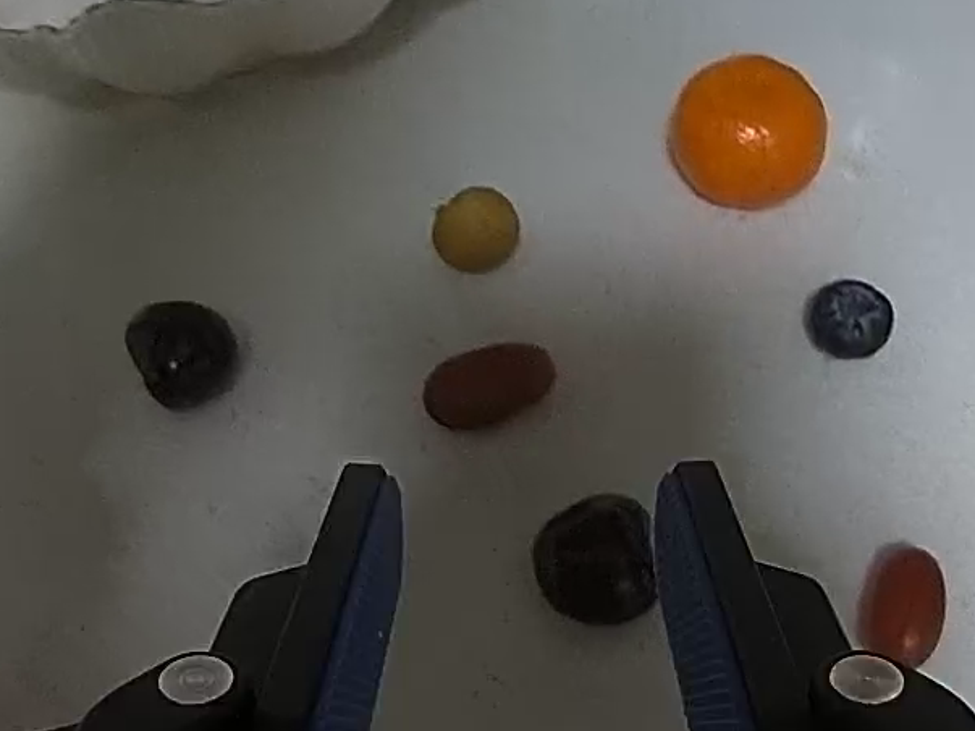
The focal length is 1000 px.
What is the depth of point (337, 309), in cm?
26.2
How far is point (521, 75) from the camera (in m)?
0.322
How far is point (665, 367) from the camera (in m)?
0.249
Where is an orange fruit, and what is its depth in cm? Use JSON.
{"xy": [751, 122], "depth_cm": 26.3}
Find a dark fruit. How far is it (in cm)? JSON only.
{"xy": [589, 560], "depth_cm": 19.6}
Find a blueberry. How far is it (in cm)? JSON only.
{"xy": [849, 319], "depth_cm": 24.2}
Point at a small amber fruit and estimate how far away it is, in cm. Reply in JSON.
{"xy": [472, 230], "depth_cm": 25.9}
